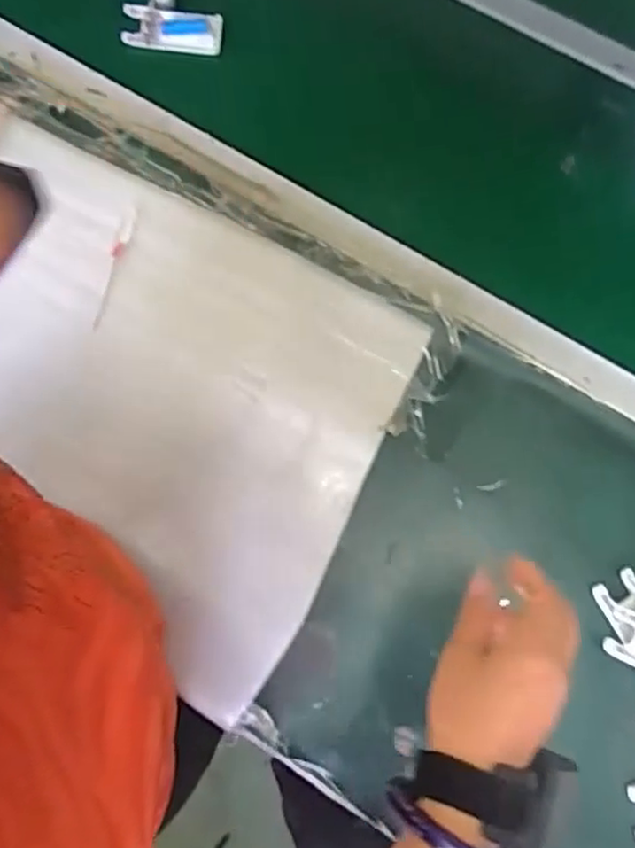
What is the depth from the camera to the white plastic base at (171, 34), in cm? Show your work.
Edge pixels: (121, 31), (222, 45)
Physical size parallel to the image plane: about 11.0 cm
Size in the image = sqrt((222 - 121)^2 + (45 - 31)^2) = 102 px
Focal length: about 650 px
Distance from the camera = focal length * physical size / size in the image = 650 * 11.0 / 102 = 70.1 cm
